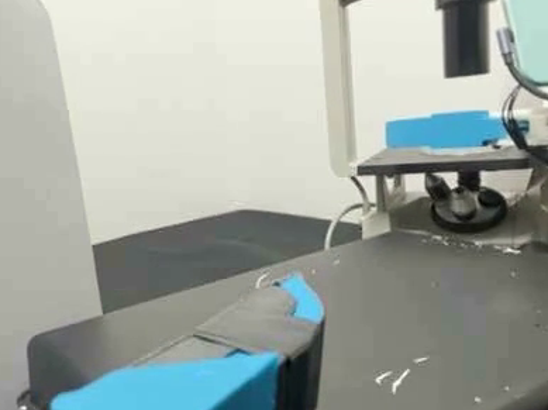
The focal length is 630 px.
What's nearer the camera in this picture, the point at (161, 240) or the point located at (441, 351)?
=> the point located at (441, 351)
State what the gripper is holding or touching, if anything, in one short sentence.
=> The gripper doesn't appear to be holding anything.
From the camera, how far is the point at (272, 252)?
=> 39.7 inches
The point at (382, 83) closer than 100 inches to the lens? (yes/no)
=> yes
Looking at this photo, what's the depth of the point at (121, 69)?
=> 48.0 inches
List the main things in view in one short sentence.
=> An inverted microscope, dark tabletops, a pale wall, a light grey panel, some cables and a blue and grey gripper are in view.
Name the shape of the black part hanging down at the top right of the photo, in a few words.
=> A vertical cylinder.
